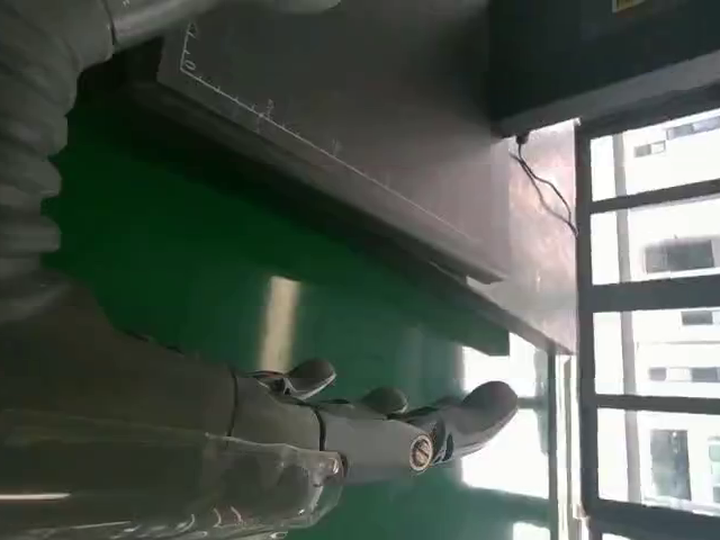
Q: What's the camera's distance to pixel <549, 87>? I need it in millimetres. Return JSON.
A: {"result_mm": 441}
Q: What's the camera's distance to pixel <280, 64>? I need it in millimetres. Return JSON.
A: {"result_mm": 273}
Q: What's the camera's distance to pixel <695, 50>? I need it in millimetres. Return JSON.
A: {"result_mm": 357}
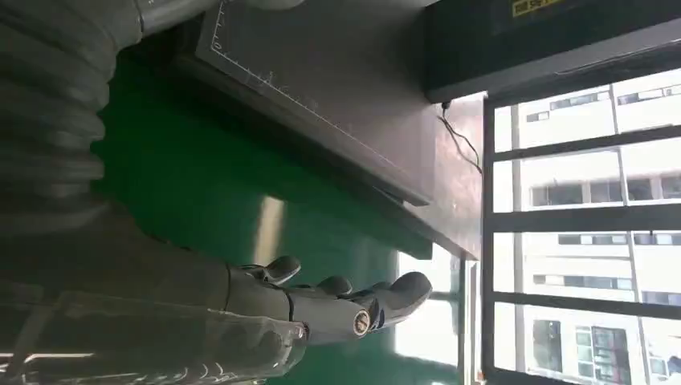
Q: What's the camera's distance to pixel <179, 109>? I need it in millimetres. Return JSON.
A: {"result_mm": 266}
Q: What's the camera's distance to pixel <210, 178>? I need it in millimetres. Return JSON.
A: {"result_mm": 285}
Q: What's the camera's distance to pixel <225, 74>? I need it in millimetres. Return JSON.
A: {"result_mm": 240}
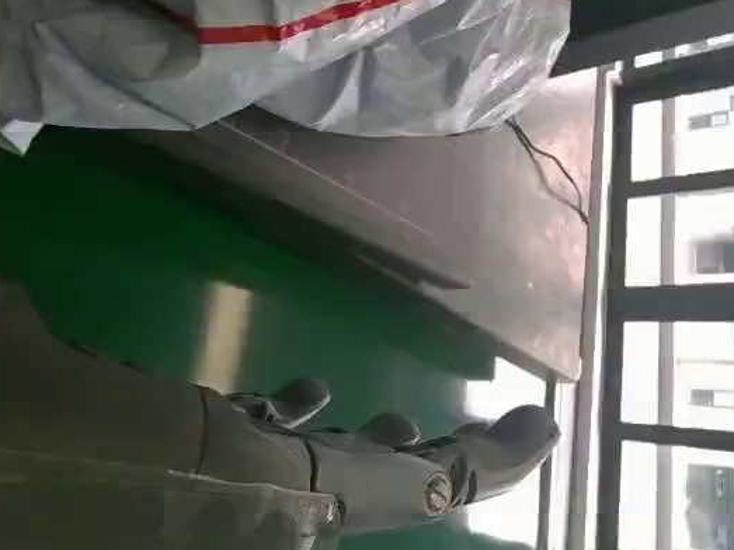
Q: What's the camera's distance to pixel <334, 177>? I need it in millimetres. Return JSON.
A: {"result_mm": 325}
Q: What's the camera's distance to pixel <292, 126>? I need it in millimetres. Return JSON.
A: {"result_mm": 301}
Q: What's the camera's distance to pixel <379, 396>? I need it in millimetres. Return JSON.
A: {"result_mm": 458}
